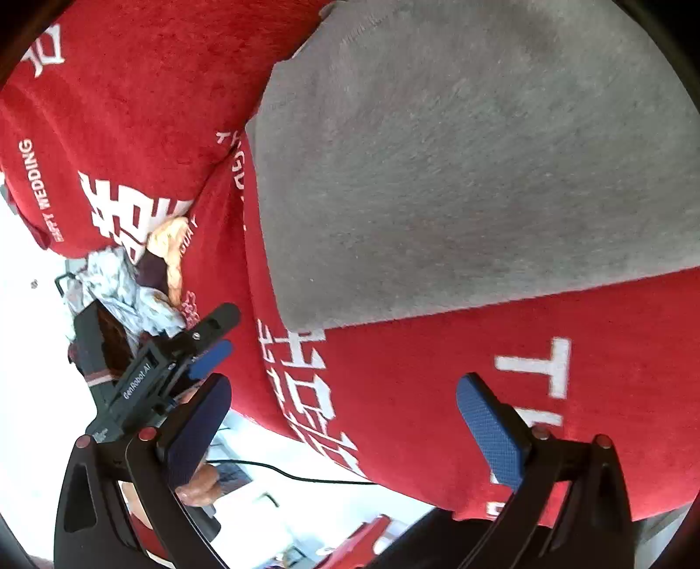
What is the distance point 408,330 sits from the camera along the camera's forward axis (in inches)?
6.66

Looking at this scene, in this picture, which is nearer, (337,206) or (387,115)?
(387,115)

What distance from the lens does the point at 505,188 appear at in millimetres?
104

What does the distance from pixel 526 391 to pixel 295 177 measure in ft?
0.76

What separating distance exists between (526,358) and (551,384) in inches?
0.86

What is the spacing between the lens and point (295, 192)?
0.22m

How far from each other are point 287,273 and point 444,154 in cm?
16.5

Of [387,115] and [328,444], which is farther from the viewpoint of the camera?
[328,444]

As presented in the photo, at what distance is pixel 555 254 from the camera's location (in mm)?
91

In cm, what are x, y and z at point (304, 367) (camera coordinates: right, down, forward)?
(-3.9, 7.0, 26.5)

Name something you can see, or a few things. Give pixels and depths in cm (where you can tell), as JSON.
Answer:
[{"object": "black cable", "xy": [335, 482]}, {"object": "grey garment", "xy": [473, 157], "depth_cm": 11.3}]

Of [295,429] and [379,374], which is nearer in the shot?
[379,374]

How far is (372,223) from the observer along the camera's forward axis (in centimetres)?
16.6

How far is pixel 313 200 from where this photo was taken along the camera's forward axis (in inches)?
8.05

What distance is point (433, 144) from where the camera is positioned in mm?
127

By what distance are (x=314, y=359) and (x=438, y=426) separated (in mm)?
129

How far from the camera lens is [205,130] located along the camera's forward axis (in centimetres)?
31.2

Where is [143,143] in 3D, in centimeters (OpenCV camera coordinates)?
(-30.6, -23.4, 27.9)
